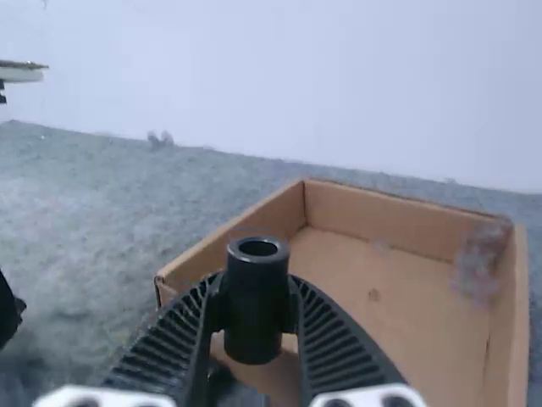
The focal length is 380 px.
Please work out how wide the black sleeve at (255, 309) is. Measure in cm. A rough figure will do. around 2 centimetres
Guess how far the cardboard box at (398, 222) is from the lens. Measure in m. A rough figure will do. around 0.27 metres
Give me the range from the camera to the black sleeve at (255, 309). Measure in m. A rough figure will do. around 0.11 metres
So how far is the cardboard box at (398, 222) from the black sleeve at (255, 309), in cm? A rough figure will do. around 19 centimetres
